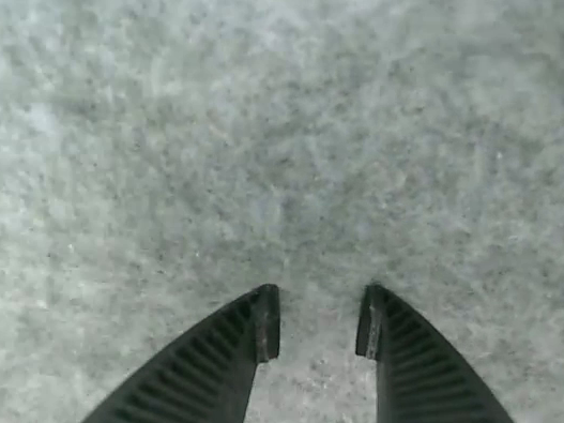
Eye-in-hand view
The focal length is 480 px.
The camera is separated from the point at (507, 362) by 15.6 centimeters.
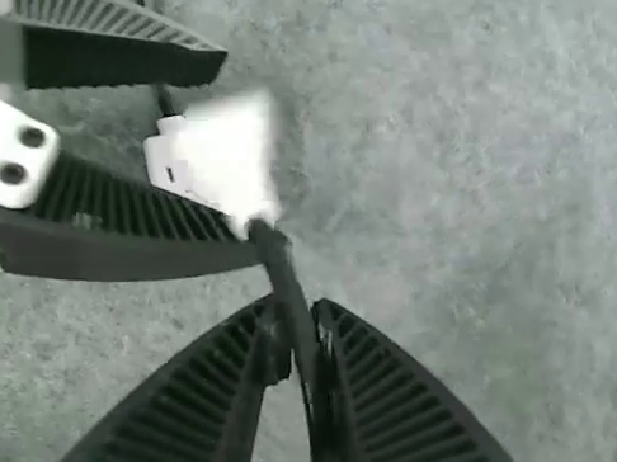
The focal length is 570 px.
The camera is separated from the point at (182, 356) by 11.0 centimeters.
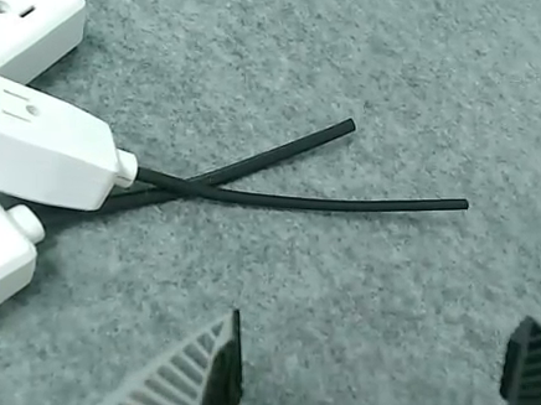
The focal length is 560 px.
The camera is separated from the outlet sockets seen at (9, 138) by 12.7 centimeters.
